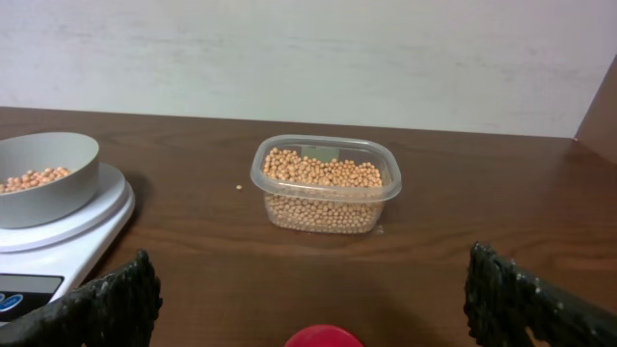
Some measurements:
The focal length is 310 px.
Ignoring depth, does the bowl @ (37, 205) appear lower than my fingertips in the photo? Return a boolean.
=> False.
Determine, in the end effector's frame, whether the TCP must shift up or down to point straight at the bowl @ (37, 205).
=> It's down in the gripper's frame.
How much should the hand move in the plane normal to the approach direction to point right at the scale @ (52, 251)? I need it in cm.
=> Move 23.0cm to the left and 11.0cm down.
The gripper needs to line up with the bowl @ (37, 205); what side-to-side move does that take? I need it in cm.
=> About 22.8cm to the left.
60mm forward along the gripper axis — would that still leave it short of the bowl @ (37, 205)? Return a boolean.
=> True
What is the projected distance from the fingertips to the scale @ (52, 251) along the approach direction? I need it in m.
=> Roughly 0.151m ahead of the tips.
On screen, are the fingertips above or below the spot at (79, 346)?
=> The fingertips appear above the spot at (79, 346) in the image.
